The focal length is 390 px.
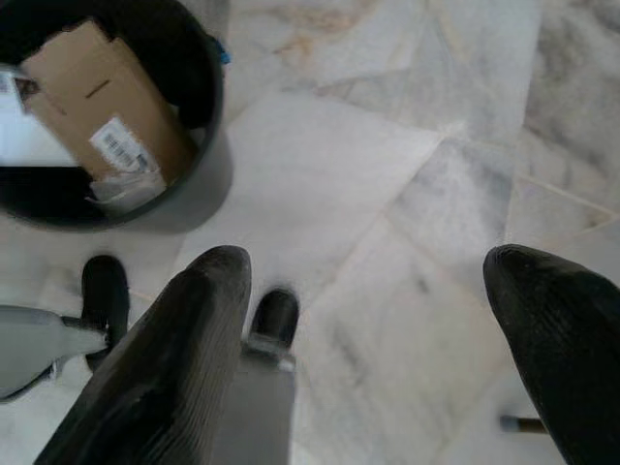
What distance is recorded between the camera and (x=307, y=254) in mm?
687

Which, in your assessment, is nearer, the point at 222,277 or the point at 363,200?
the point at 222,277

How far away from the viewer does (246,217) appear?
0.69 m

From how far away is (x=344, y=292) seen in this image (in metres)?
0.68

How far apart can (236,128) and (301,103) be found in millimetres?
127

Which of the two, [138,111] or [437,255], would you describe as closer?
[138,111]

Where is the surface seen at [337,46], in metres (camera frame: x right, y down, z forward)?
(0.059, -0.340, 0.738)

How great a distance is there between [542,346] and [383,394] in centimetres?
65.2

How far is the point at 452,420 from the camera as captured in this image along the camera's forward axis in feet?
2.20

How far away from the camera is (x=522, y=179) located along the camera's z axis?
28.62 inches

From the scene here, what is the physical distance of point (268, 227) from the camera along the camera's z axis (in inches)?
27.21

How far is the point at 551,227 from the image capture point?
72.2cm

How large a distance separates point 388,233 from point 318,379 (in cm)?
27.8

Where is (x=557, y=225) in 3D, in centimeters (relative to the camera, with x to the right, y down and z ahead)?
(46.6, -0.3, 72.3)

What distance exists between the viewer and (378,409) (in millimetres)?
662

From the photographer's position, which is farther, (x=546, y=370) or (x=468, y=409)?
(x=468, y=409)

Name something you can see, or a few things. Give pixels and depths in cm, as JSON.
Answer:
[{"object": "bin", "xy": [208, 145], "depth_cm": 40.4}]

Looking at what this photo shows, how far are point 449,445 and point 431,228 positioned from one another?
1.223 ft
